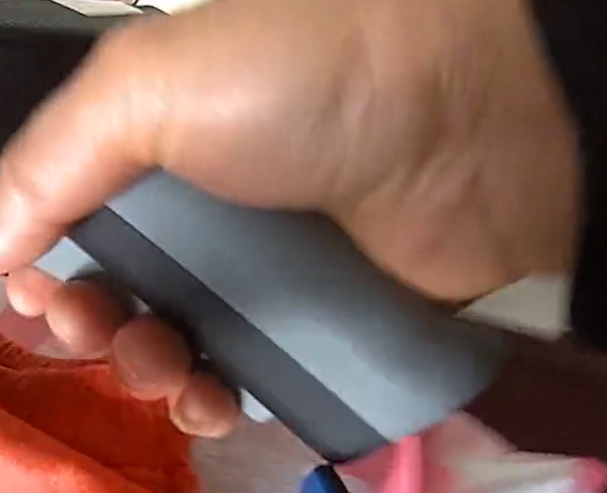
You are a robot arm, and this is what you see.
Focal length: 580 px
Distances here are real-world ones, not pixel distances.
the spot at pixel (x=34, y=84) distance from the spot at pixel (x=27, y=430):
4.6 inches
the spot at pixel (x=13, y=113) distance from viewpoint:
3.8 inches
the spot at pixel (x=265, y=369) range from camera:
4.1 inches
viewer distance to the spot at pixel (x=143, y=388):
4.4 inches
the spot at pixel (x=27, y=430)/the spot at pixel (x=362, y=282) closer to camera:
The spot at pixel (x=362, y=282)
